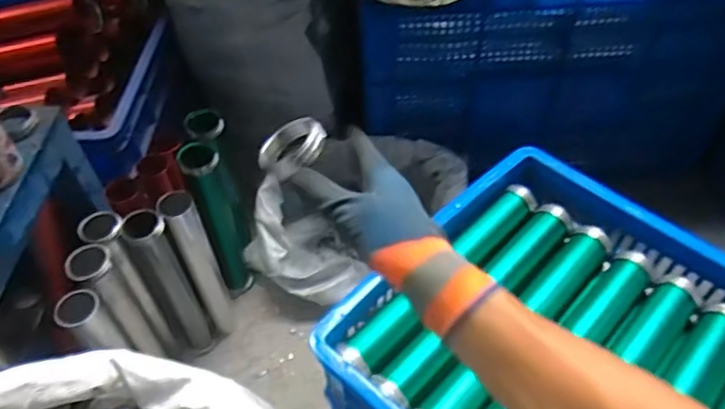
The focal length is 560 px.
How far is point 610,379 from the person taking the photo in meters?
0.335

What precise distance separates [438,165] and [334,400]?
1.752ft

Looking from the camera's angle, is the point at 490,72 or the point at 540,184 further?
the point at 490,72

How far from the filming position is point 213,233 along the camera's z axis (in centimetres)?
97.8

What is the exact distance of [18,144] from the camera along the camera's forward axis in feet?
2.196

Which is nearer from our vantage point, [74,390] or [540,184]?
[74,390]

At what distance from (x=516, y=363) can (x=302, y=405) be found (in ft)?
2.325

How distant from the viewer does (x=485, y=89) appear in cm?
110.4

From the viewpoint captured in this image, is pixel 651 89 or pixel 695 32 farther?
pixel 651 89

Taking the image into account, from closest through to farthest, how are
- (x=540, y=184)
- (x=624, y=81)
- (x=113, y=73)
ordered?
(x=540, y=184)
(x=113, y=73)
(x=624, y=81)

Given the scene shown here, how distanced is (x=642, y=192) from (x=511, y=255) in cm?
65.9

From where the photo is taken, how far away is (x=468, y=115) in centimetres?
113.3

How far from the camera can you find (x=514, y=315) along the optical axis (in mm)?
372

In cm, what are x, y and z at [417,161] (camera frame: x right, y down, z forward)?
(11.5, -8.8, 116.3)

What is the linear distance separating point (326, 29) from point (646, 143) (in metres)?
0.713

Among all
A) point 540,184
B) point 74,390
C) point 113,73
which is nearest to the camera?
point 74,390

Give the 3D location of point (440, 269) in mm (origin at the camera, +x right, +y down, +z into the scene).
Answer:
(54, 45, 387)

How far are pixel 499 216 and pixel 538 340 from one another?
1.484ft

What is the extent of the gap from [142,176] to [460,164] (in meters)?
0.566

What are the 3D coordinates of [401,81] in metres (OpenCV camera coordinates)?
(0.074, -0.235, 1.082)

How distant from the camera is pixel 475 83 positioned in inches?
42.89

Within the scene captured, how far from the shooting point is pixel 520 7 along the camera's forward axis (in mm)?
968

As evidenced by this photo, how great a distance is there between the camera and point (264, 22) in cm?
105.4
